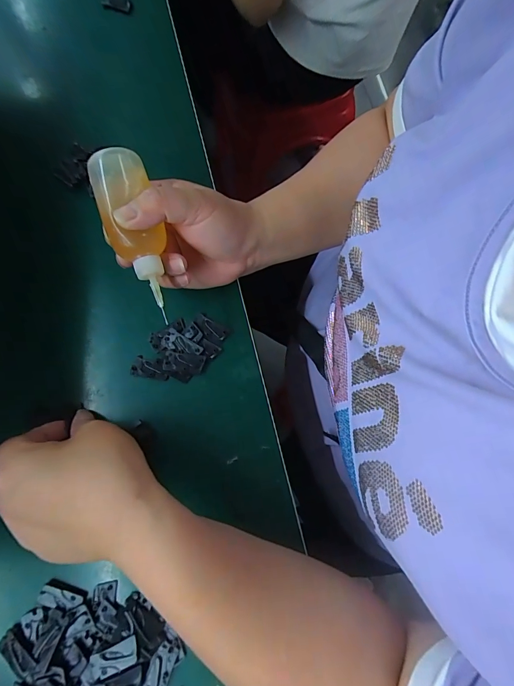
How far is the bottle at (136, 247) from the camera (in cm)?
25.0
